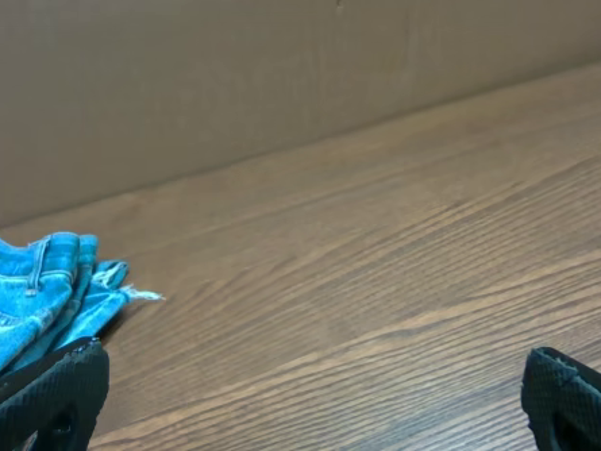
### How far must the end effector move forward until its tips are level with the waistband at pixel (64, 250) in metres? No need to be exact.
0.23 m

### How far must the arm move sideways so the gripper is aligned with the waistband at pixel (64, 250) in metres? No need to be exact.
0.21 m to the left

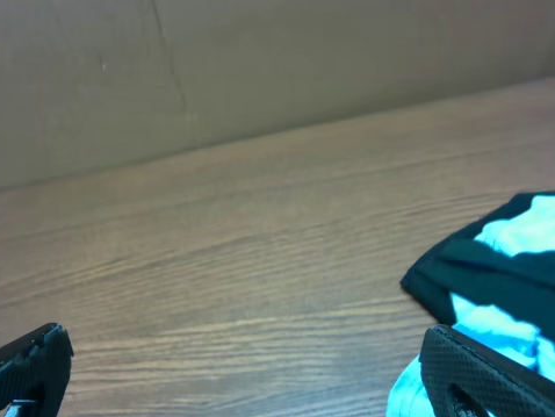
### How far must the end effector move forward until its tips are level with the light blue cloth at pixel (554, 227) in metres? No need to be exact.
0.23 m

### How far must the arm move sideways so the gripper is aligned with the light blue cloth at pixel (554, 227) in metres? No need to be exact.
0.28 m to the right

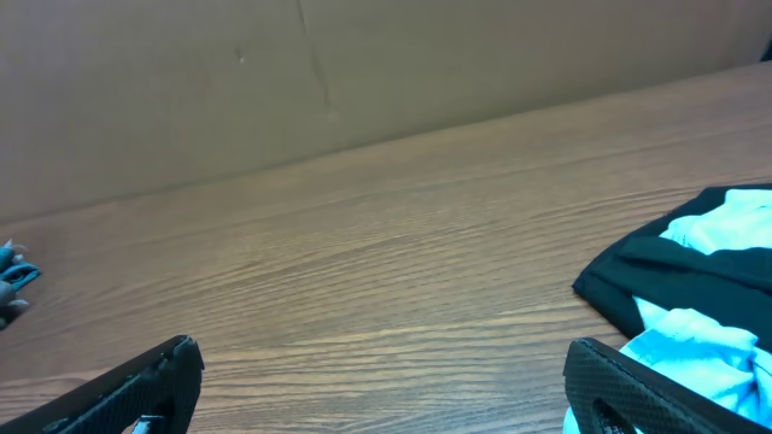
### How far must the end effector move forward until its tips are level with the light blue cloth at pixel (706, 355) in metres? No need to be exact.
0.09 m

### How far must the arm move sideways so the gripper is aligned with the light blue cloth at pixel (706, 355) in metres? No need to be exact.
0.17 m to the right

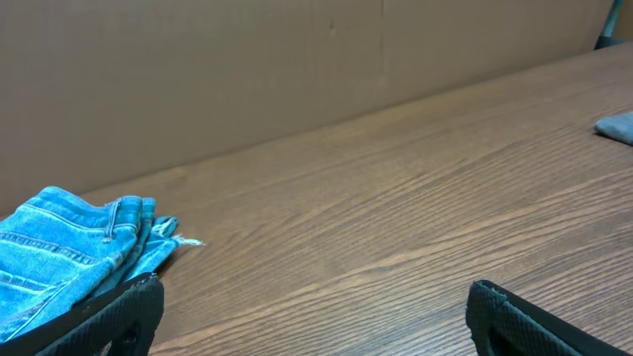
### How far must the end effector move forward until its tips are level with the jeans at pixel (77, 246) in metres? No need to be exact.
0.21 m

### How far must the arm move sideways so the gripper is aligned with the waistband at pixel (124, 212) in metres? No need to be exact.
0.21 m to the left

